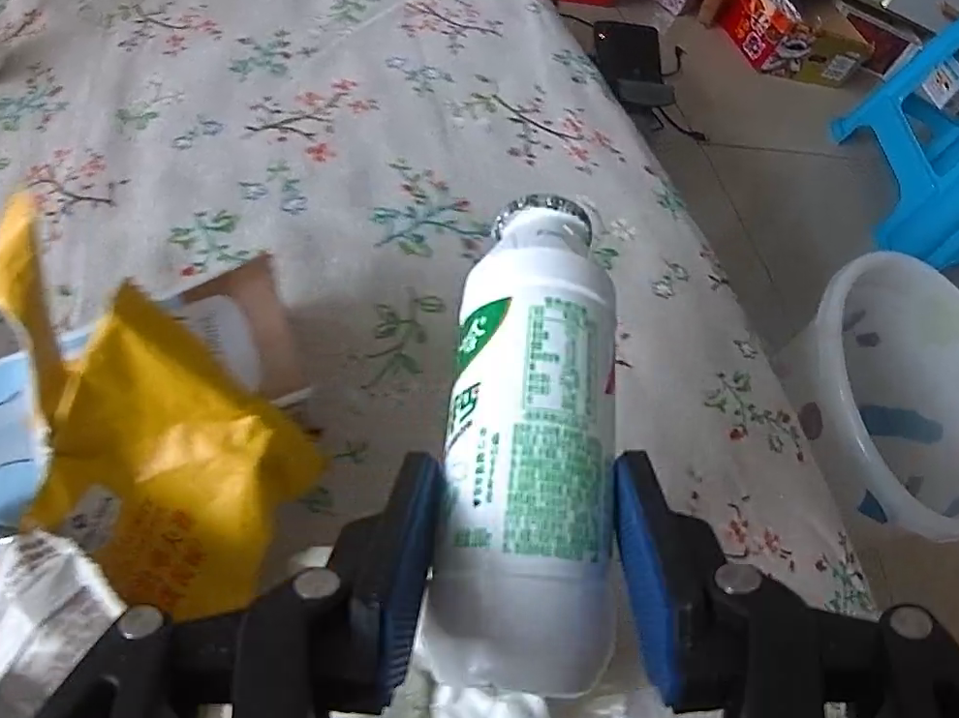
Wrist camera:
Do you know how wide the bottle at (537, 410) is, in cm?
~3.2 centimeters
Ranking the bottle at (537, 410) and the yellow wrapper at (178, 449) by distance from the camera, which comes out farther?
the yellow wrapper
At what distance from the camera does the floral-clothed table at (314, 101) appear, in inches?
~9.8 inches
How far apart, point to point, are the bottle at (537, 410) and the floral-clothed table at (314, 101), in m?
~0.209 meters
